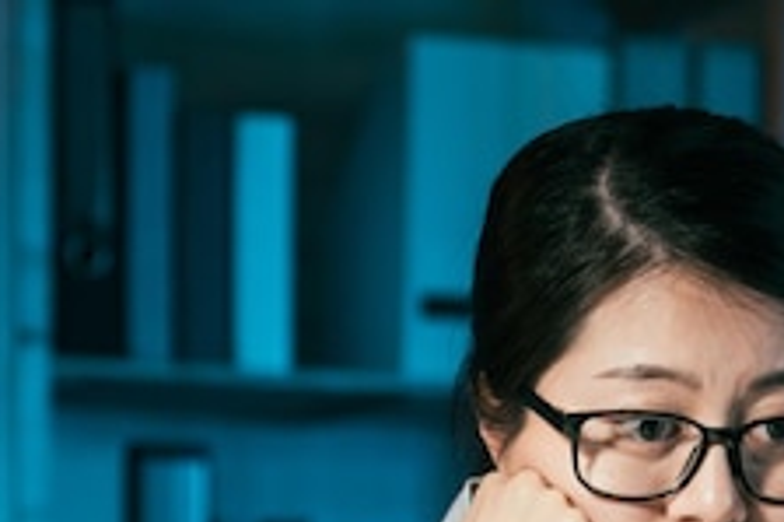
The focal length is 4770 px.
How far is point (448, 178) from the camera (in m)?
3.974
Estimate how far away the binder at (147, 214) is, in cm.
384.0
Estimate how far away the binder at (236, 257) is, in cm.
388.9
